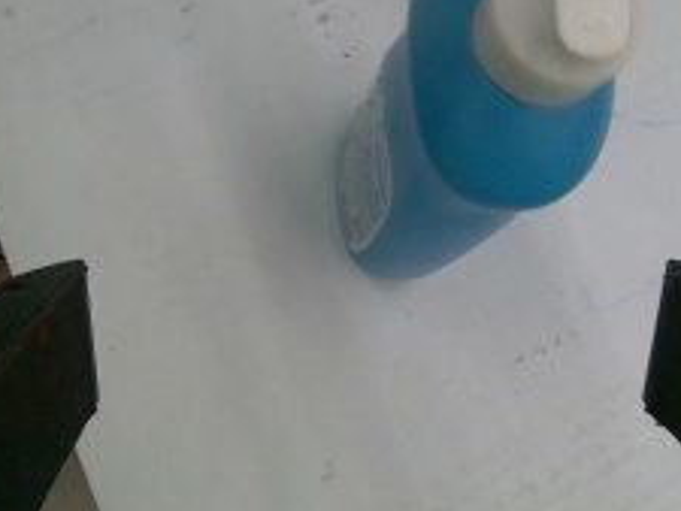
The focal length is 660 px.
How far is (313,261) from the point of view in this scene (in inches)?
12.25

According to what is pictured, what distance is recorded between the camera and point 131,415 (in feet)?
0.95

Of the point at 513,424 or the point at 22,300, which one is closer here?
the point at 22,300

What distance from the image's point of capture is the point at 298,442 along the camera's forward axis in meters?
0.30

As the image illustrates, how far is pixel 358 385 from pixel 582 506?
0.12 metres

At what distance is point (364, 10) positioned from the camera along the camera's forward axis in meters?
0.33

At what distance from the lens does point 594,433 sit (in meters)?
0.32

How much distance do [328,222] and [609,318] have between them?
0.478 feet

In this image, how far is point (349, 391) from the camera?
0.997ft

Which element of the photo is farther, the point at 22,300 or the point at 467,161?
the point at 467,161

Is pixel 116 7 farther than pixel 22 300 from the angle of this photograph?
Yes

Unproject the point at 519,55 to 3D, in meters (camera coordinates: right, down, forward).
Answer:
(0.036, -0.041, 0.136)

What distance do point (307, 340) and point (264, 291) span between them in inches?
1.18

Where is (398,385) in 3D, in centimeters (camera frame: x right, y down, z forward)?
(2.6, 6.1, 30.8)

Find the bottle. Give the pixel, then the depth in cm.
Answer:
(470,131), 15.6 cm

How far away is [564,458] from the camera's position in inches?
12.34

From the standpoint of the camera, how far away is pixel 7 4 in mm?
311

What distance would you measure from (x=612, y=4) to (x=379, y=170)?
0.10 meters
